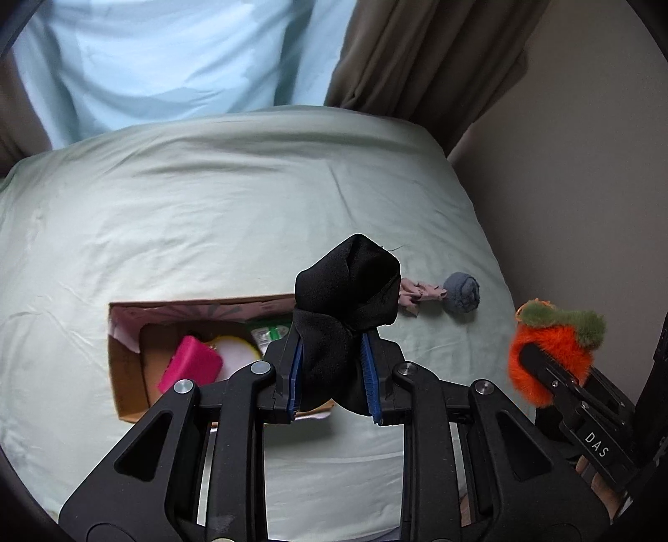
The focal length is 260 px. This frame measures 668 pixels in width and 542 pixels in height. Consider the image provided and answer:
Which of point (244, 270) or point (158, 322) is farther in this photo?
point (244, 270)

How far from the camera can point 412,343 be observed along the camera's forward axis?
50.4cm

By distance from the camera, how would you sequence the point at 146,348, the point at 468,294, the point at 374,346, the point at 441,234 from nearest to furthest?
the point at 374,346
the point at 146,348
the point at 468,294
the point at 441,234

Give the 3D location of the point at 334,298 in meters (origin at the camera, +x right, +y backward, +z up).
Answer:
(0.000, -0.105, -0.016)

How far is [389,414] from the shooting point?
69mm

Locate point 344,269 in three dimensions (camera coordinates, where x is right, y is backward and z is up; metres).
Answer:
(0.004, -0.103, -0.004)

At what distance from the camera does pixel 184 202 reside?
50.5cm

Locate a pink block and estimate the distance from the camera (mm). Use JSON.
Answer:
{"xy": [192, 367], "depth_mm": 313}

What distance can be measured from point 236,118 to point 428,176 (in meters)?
0.59

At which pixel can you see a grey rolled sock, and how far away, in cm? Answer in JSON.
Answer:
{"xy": [461, 298], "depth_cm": 51.0}

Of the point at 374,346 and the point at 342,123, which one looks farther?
the point at 342,123

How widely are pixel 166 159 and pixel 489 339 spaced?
3.094 feet

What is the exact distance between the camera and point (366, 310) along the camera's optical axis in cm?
10.8

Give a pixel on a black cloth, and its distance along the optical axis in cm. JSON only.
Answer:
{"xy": [347, 300], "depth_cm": 10.6}

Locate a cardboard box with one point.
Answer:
(125, 375)

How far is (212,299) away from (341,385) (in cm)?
30.3

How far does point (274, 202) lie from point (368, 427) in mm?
512

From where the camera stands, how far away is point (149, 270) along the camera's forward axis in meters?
0.42

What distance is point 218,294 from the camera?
0.45m

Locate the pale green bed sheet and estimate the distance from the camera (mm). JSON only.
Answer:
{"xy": [209, 217], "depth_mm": 509}

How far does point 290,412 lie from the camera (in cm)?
6.9

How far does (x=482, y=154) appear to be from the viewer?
2.567 feet
